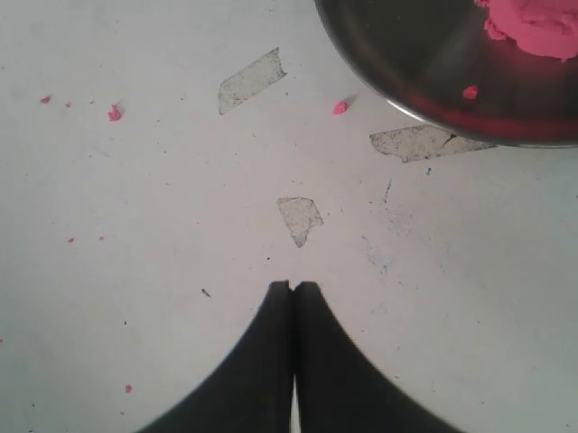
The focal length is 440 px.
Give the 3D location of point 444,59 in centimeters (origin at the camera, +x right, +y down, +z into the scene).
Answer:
(9.0, -7.9, 25.8)

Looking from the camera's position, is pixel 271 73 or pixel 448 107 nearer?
pixel 448 107

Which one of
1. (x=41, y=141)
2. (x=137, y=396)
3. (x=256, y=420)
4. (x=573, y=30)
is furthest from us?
(x=41, y=141)

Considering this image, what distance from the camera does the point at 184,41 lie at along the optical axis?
0.309 meters

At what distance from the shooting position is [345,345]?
8.4cm

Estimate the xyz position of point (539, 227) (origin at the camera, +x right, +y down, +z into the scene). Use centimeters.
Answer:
(13.2, 1.6, 23.5)

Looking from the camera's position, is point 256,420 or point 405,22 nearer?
point 256,420

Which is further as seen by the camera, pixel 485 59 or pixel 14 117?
pixel 14 117

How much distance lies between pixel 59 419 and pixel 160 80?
22.7cm

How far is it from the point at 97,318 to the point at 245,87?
175 mm

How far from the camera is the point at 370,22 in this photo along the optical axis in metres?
0.270

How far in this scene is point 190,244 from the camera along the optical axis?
11.01 inches

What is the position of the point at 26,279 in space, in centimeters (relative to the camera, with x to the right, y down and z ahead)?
(-17.6, 5.5, 30.2)

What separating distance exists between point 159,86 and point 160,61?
0.018 meters

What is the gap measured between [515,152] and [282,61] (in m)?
0.149

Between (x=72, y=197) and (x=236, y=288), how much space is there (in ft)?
0.438

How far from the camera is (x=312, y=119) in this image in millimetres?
276

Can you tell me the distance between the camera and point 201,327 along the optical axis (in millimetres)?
268

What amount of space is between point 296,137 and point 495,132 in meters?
0.111

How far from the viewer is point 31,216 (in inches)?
12.22

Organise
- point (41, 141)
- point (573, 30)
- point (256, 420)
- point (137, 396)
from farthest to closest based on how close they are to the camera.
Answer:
point (41, 141), point (137, 396), point (573, 30), point (256, 420)

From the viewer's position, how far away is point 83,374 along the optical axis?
28.0 centimetres

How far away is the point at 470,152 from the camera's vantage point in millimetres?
250
